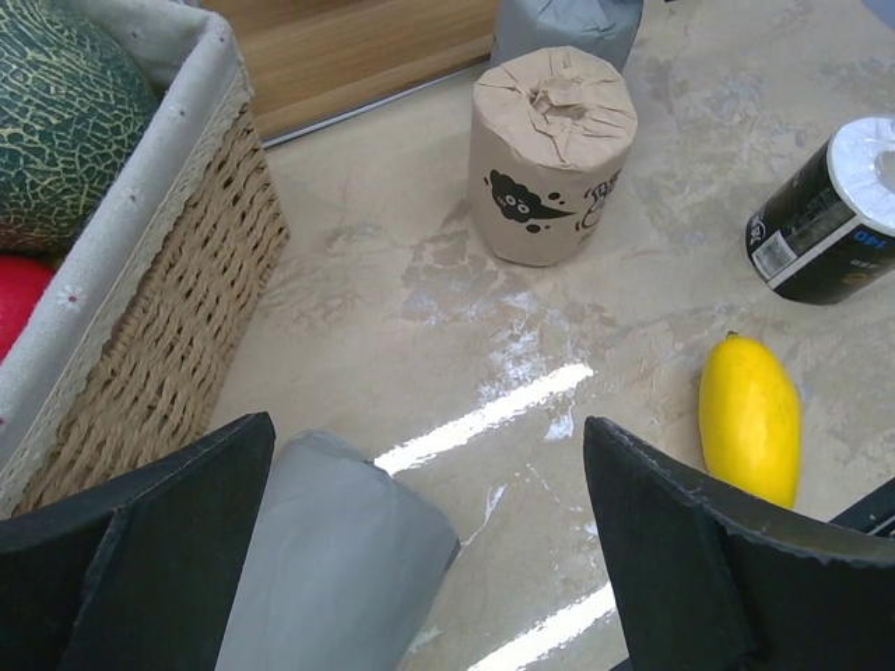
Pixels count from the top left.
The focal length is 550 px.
From the image, estimate how long the tan printed roll really is. 14.7 cm.
how wide the tan printed roll is? 10.1 cm.
What distance is the green fruit at pixel column 79, row 104 from the camera at? 22.6 cm.
Where along the depth axis is the yellow mango, counting from the camera? 33.7 cm.
